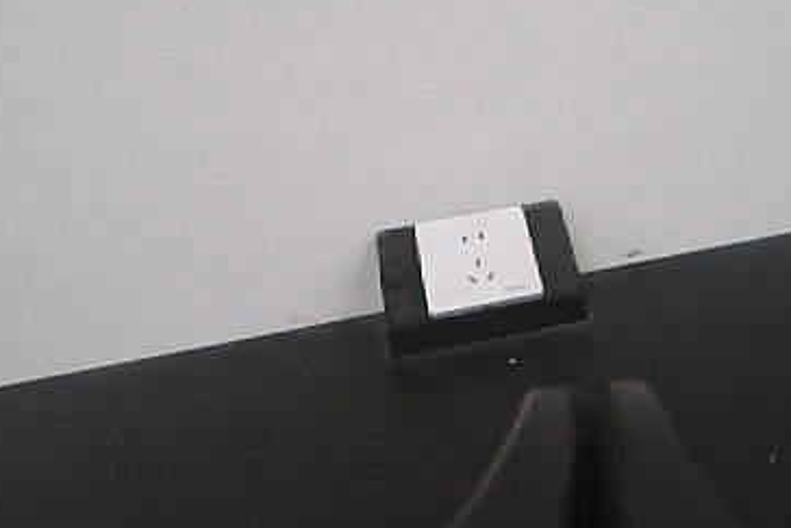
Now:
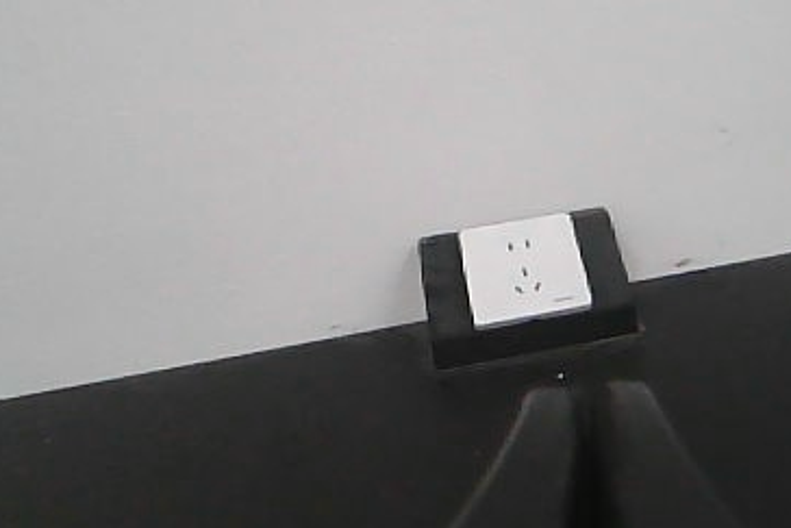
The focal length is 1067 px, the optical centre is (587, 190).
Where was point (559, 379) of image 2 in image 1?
[511, 364]
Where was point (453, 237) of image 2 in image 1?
[408, 231]
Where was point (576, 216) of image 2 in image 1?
[529, 209]
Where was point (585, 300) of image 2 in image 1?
[537, 289]
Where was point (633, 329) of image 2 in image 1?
[582, 316]
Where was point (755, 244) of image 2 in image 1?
[700, 235]
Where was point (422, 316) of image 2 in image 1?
[379, 307]
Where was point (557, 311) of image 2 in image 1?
[509, 300]
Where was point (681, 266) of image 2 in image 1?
[630, 257]
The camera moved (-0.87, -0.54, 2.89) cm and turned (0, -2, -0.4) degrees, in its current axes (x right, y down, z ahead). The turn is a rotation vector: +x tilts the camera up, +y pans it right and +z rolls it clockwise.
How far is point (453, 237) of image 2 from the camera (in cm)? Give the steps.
Same point in image 1: (408, 231)
Lens distortion: small
Without the rotation = (408, 231) rotated by (0, 2, 0.4) degrees = (446, 230)
Shift in x = 446 - 453 = -7 px, too small to triangulate
Depth ~ 79.5 cm
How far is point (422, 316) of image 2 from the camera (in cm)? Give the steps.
Same point in image 1: (379, 307)
Lens distortion: small
Without the rotation = (379, 307) rotated by (0, 2, 0.4) degrees = (417, 305)
Shift in y = 305 - 316 = -11 px
Pixels from centre = 305 - 190 = 115 px
Depth = (focal length * move down - pixels from centre * move ahead) / shift = (1067 * (-0.54) - 115 * 2.89) / (-11) = (-576.18 - 332.35) / (-11) = -908.53 / (-11) = 82.6 cm
